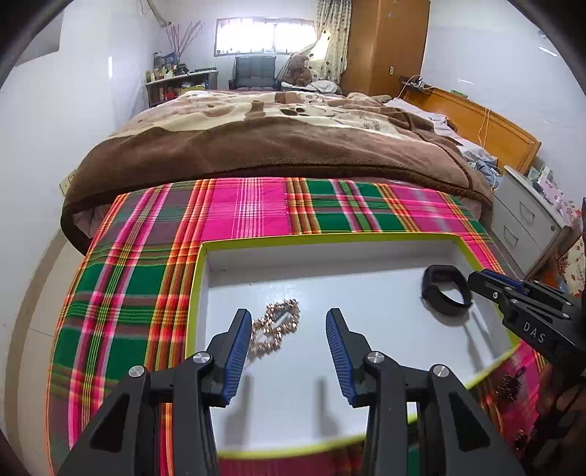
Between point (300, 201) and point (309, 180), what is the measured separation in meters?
0.057

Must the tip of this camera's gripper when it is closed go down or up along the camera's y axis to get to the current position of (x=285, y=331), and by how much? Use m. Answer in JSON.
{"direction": "down", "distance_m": 0.020}

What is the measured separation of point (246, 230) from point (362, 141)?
24.64 inches

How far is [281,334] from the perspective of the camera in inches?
6.16

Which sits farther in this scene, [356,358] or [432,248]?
[432,248]

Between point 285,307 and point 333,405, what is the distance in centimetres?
8.1

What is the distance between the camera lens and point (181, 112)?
66.3cm

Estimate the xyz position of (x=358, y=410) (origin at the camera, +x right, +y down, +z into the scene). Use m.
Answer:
(0.046, 0.103, 0.120)

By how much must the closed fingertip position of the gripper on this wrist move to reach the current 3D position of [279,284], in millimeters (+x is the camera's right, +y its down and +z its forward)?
(-9, -11, 57)

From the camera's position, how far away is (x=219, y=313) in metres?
0.165

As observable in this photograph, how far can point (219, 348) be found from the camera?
0.276 ft

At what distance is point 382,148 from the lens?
0.647 metres

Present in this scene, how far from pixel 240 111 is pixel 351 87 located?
189.1cm

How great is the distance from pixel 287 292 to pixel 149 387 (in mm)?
133

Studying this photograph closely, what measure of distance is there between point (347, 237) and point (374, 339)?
8.9 centimetres

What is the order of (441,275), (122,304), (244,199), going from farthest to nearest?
(244,199)
(441,275)
(122,304)

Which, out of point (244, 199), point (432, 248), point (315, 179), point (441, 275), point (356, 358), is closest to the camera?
point (356, 358)

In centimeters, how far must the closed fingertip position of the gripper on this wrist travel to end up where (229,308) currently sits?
6.1

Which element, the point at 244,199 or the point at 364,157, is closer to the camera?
the point at 244,199

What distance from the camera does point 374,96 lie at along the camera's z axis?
5.288 feet

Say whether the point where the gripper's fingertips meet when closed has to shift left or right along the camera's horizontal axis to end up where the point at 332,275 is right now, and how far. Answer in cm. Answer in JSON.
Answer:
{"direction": "right", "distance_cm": 3.7}

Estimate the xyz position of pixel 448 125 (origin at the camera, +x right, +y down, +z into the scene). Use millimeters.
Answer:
(1169, -971, 1152)

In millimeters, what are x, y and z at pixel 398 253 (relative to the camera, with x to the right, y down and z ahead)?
(109, -2, 210)

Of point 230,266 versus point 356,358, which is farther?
point 230,266

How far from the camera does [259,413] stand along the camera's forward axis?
0.116 meters

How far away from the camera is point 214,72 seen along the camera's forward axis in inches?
69.32

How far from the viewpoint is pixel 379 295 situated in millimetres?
186
